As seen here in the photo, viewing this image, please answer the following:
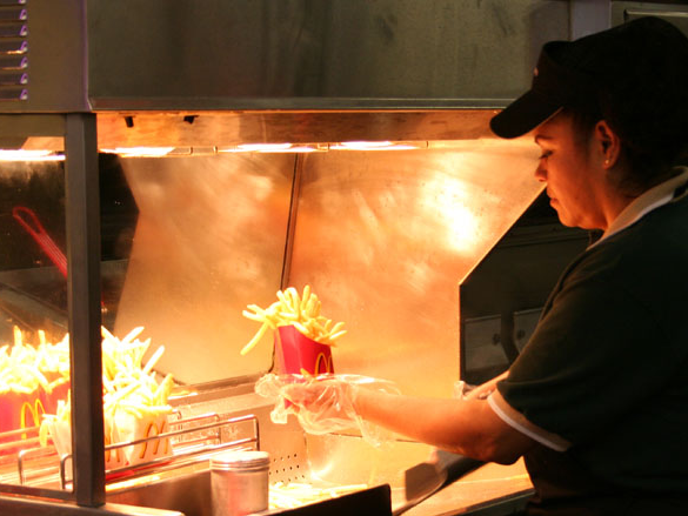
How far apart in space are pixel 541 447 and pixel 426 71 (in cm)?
68

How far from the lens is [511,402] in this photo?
1777mm

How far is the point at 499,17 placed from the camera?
2296 mm

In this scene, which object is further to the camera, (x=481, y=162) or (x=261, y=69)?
(x=481, y=162)

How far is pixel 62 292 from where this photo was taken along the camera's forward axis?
1833 millimetres

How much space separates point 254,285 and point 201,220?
0.80 feet

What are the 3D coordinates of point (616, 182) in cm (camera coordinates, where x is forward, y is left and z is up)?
(186, -40, 11)

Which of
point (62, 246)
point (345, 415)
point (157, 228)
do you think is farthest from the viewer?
point (157, 228)

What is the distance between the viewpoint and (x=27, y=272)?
6.18ft

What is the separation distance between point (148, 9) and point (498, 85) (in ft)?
2.41

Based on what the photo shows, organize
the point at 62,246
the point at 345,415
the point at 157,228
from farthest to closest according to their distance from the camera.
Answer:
the point at 157,228 → the point at 345,415 → the point at 62,246

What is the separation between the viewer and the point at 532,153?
261cm

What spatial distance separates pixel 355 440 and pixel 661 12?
3.68 ft

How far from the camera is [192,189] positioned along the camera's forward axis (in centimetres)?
273

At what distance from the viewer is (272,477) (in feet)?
9.13

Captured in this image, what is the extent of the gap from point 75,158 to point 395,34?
61cm

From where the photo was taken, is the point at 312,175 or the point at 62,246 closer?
the point at 62,246

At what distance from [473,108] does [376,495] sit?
0.69 m

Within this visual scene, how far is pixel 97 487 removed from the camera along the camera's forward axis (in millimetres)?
1807

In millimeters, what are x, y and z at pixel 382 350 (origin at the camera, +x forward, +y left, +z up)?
(2878, -88, -211)

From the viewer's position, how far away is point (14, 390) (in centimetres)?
204

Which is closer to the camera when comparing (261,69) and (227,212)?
(261,69)

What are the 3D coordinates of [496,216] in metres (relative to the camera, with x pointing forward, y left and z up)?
(2.70, -0.32, 0.09)
